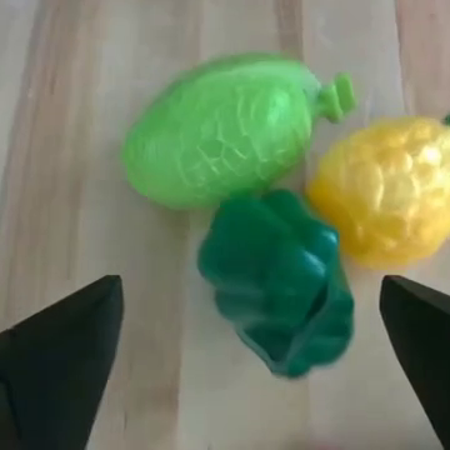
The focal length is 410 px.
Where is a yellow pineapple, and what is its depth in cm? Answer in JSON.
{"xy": [395, 186], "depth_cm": 11.9}
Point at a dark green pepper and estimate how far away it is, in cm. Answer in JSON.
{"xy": [270, 264], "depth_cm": 10.6}
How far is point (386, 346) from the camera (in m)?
0.15
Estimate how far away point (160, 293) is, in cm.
15.4
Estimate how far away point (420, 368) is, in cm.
9.4
